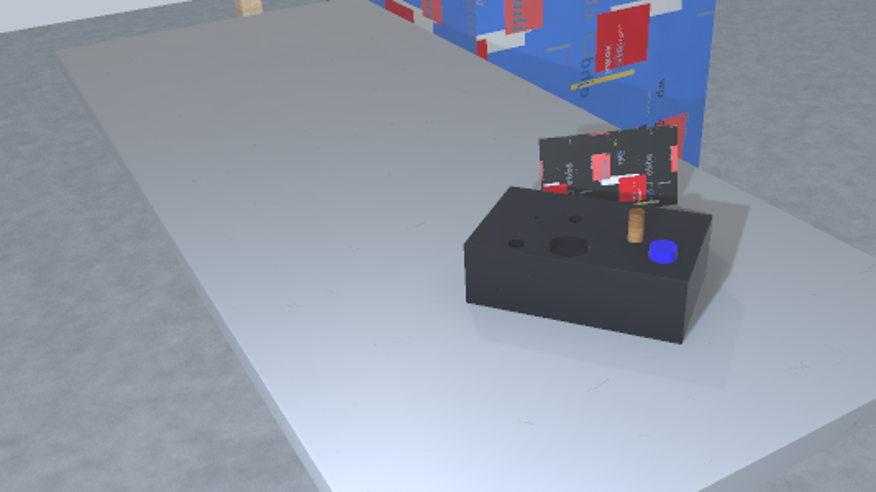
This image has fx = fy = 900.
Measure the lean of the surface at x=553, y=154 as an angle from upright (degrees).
13°.

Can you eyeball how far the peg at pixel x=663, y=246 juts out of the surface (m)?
0.01 m.

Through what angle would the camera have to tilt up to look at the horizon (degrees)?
30°.

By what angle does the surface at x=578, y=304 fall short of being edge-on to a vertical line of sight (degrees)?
0°.

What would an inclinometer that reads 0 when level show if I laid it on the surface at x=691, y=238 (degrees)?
0°.

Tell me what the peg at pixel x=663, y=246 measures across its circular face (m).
0.02 m.

